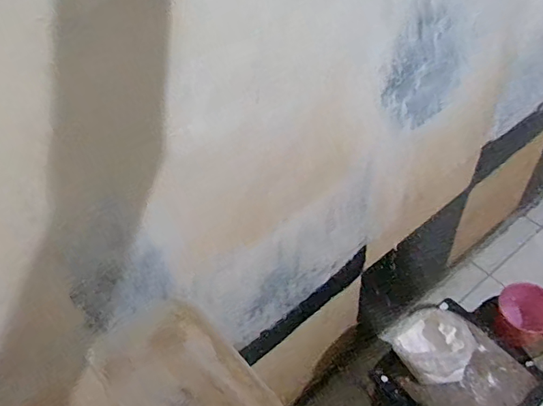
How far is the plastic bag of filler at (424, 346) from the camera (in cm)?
112.0
